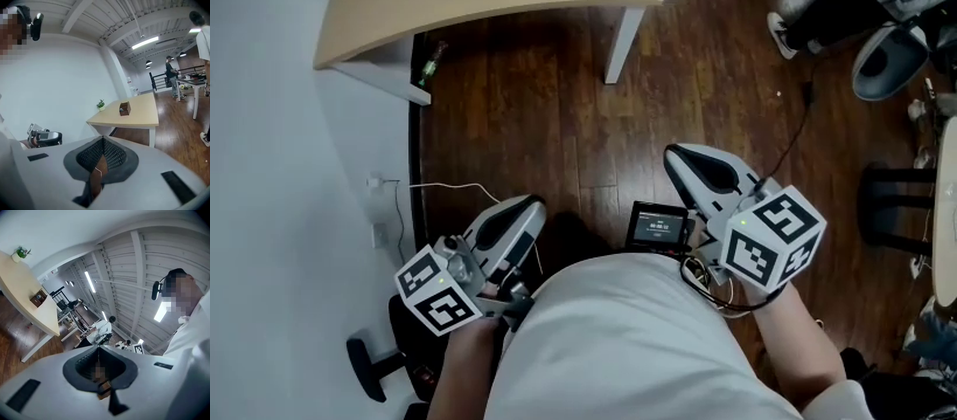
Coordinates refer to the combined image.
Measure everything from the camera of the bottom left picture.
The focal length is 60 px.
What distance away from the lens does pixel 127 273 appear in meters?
1.76

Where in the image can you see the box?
(39, 297)

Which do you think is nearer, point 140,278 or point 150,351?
point 140,278

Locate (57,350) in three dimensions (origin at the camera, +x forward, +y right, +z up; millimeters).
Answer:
(1088, -1086, -839)

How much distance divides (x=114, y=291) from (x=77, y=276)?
303.0 centimetres

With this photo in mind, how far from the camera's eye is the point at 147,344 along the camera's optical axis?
3.14 meters

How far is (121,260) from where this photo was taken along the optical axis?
5.104 feet

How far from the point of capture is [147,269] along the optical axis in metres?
1.25

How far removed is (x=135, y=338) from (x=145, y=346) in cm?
85.8

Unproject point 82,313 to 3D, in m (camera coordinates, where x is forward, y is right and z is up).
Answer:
(4.618, -1.739, 0.144)

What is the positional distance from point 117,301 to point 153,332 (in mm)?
2353

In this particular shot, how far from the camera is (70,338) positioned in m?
2.21

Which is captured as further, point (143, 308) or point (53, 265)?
point (143, 308)

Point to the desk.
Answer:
(14, 284)

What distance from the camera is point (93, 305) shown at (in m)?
4.68

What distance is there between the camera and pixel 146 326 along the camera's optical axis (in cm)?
264.3

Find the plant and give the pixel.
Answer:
(20, 252)

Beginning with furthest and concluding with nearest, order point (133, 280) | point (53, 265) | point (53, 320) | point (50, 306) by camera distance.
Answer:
point (133, 280) → point (53, 265) → point (50, 306) → point (53, 320)

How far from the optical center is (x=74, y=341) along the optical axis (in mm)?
2312

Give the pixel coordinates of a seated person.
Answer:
[101, 328]

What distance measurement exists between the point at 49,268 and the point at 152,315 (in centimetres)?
350.8
